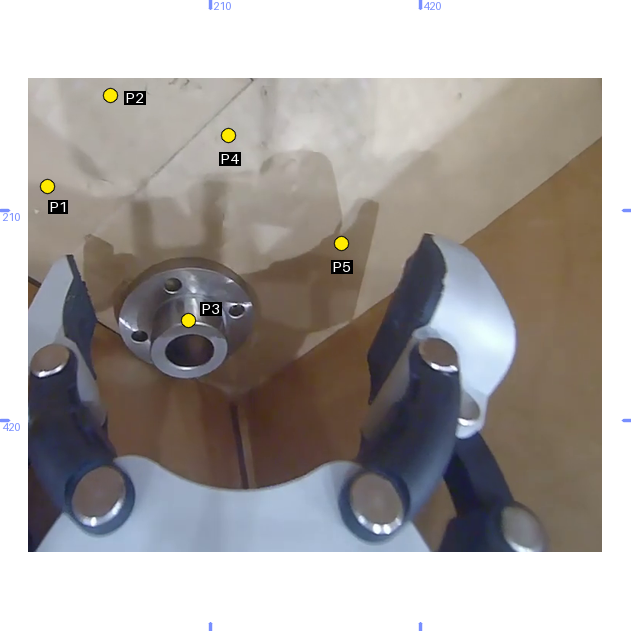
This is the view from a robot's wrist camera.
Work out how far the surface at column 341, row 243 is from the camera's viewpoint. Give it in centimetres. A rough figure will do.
18 cm
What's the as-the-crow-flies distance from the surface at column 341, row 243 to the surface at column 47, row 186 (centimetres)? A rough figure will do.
13 cm
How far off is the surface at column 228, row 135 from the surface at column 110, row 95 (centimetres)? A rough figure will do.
4 cm
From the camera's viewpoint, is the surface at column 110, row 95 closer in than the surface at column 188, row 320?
yes
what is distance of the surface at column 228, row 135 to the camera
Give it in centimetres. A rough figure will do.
13 cm
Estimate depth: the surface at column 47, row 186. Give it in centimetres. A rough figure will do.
12 cm
